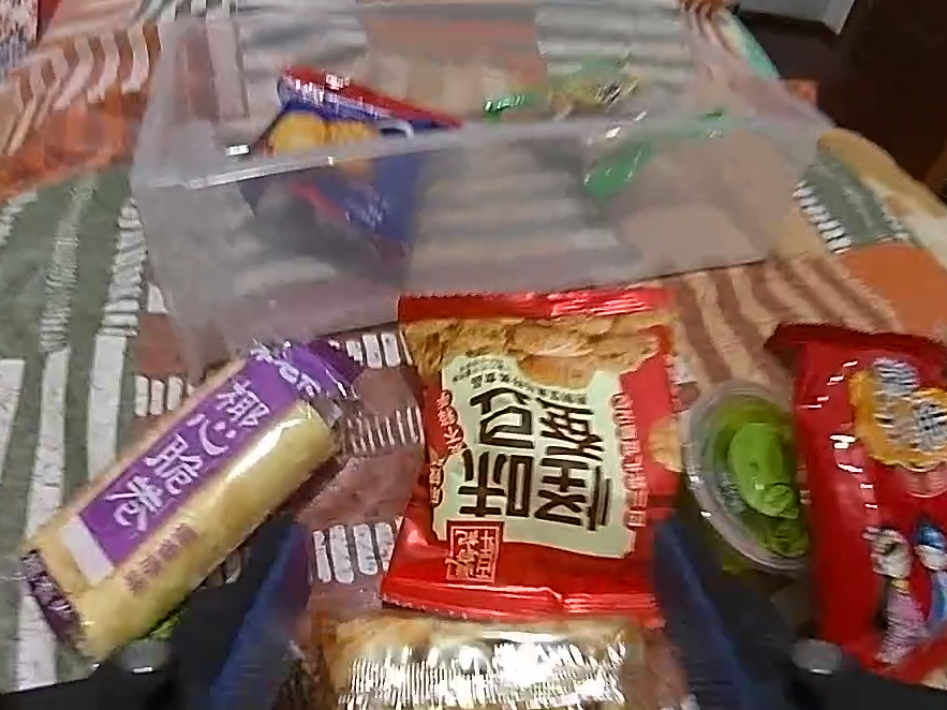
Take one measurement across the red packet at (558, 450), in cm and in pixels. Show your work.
Physical span ~ 6.6 cm
Edges: (424, 446), (675, 455)
Span in the image = sqrt((675 - 424)**2 + (455 - 446)**2) = 251 px
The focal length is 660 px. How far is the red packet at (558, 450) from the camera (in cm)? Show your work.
Distance from the camera = focal length * physical span / span in the image = 660 * 6.6 / 251 = 17.4 cm
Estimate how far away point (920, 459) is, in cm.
16.6
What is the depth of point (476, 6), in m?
0.374
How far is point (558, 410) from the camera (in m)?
0.172
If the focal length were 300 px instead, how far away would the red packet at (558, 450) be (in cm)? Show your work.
Distance from the camera = focal length * physical span / span in the image = 300 * 6.6 / 251 = 7.9 cm
